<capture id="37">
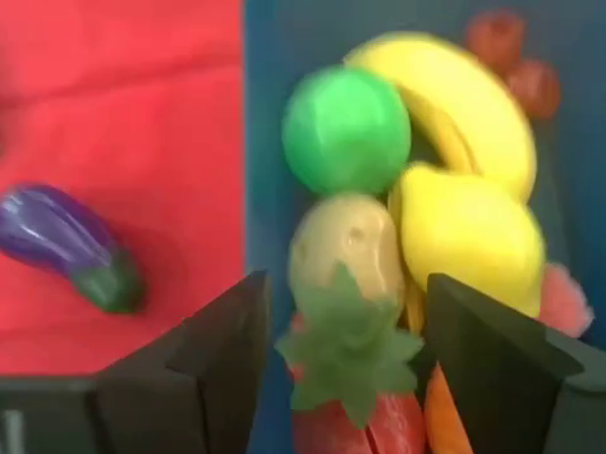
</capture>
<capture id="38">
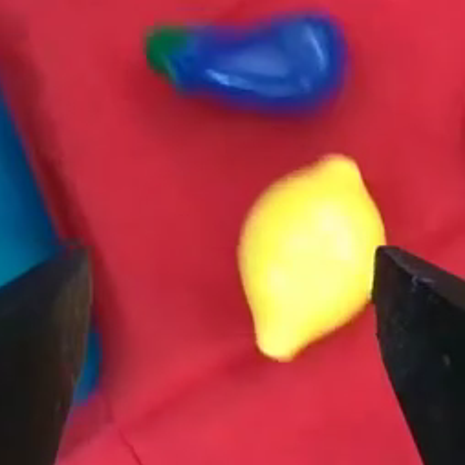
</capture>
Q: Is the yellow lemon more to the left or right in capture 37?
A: right
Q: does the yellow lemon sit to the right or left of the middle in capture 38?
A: right
